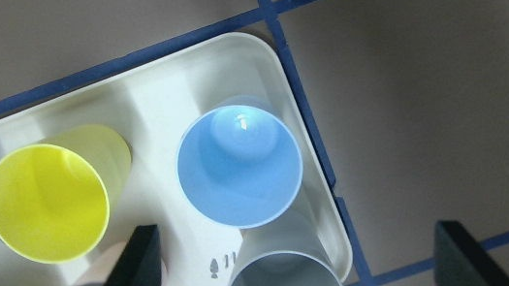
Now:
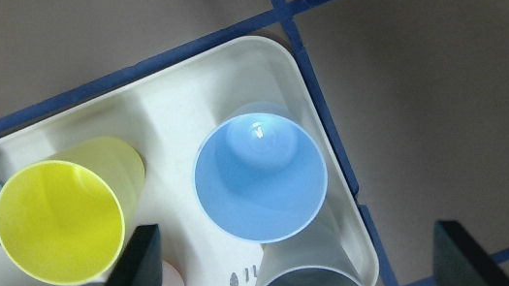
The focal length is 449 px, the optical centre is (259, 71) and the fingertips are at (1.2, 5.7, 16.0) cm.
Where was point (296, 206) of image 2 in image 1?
[273, 194]
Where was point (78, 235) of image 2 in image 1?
[64, 216]
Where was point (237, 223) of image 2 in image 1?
[218, 209]
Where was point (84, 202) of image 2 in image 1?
[71, 185]
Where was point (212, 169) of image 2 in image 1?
[196, 158]
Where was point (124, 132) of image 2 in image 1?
[112, 120]
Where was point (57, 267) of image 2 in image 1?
[44, 246]
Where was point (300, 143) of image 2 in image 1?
[280, 136]
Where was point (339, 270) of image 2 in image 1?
[314, 257]
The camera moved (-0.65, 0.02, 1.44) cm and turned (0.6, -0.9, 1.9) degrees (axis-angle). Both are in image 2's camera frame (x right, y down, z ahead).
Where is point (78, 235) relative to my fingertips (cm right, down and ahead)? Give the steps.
In image 1: (64, 216)
Lens distortion: small
Corrected for the turn = (64, 216) rotated by (-0.6, 0.9, -1.9) degrees = (77, 226)
Shift in y = 226 - 235 = -9 px, too small to triangulate
Depth by eye ≈ 28.7 cm
Right of the camera = (x - centre x) × depth / focal length = (78 - 259) × 28.7 / 449 = -11.6 cm
Down from the camera = (y - centre y) × depth / focal length = (235 - 71) × 28.7 / 449 = 10.5 cm
From the fingertips = (right, down, depth) - fingertips = (-11.6, 10.5, 28.7) - (1.2, 5.7, 16.0) = (-12.8, 4.8, 12.7) cm
Between the fingers? no
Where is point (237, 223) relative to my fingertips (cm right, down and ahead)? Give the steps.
In image 1: (218, 209)
Lens distortion: small
Corrected for the turn = (218, 209) rotated by (-0.6, 0.9, -1.9) degrees = (230, 215)
Shift in y = 215 - 223 = -8 px, too small to triangulate
Depth by eye ≈ 27.7 cm
Right of the camera = (x - centre x) × depth / focal length = (237 - 259) × 27.7 / 449 = -1.4 cm
Down from the camera = (y - centre y) × depth / focal length = (223 - 71) × 27.7 / 449 = 9.4 cm
From the fingertips = (right, down, depth) - fingertips = (-1.4, 9.4, 27.7) - (1.2, 5.7, 16.0) = (-2.6, 3.7, 11.7) cm
Between the fingers? no
